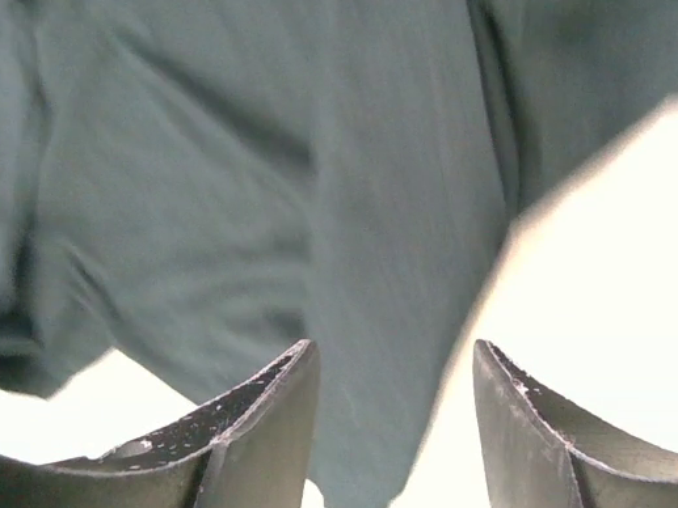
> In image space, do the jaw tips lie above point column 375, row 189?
no
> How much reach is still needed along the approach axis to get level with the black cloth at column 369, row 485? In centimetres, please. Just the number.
1.6
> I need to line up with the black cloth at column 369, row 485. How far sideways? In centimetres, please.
left by 1.8
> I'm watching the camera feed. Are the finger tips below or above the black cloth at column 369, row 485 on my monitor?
above
